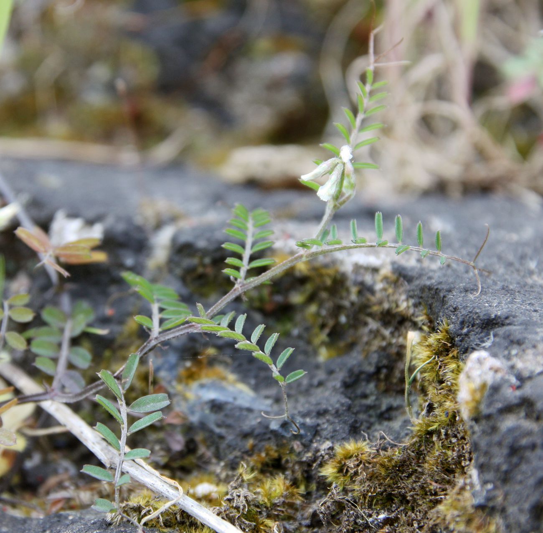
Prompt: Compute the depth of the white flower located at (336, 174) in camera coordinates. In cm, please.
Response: Looks like 17 centimetres.

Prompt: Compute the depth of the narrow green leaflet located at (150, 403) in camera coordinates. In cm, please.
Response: Looks like 18 centimetres.

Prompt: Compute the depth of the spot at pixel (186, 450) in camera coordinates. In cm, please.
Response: Looks like 20 centimetres.

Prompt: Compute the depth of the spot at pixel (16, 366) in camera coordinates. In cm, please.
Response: Looks like 22 centimetres.

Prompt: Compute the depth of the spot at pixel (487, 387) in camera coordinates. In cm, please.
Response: Looks like 16 centimetres.

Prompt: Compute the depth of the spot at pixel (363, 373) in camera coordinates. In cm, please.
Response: Looks like 20 centimetres.

